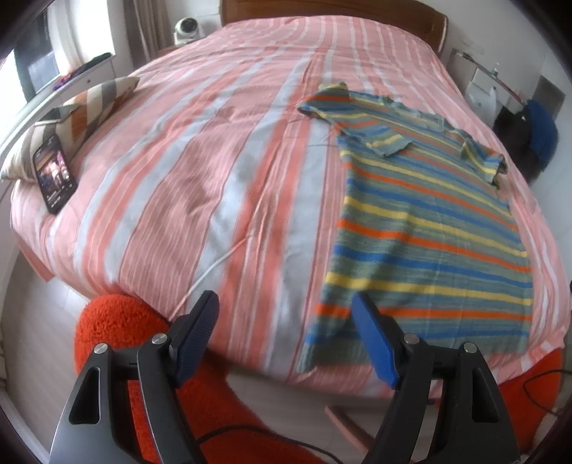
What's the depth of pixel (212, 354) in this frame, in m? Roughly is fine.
0.18 meters

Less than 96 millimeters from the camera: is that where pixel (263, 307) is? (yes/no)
no

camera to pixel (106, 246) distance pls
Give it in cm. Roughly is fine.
18 centimeters

